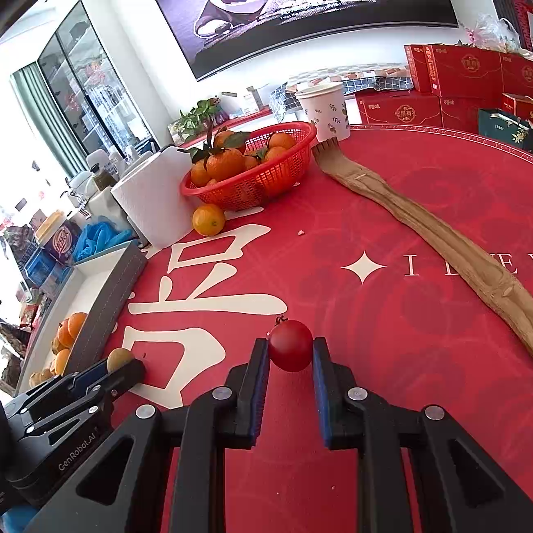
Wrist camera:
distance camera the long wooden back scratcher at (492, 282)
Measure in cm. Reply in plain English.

The z-distance from the camera to the long wooden back scratcher at (492, 282) is 11.2 cm.

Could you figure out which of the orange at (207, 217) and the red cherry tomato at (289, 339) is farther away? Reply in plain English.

In terms of distance to the camera, between the orange at (207, 217) and the red cherry tomato at (289, 339) the larger belongs to the orange.

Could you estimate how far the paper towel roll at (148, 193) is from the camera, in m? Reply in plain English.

The camera is separated from the paper towel roll at (148, 193) by 0.233 m.

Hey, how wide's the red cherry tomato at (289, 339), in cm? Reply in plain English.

The red cherry tomato at (289, 339) measures 2.1 cm across.

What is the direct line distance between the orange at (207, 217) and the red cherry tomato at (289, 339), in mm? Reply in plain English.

Measured in 3D, the distance from the orange at (207, 217) to the red cherry tomato at (289, 339) is 170 mm.

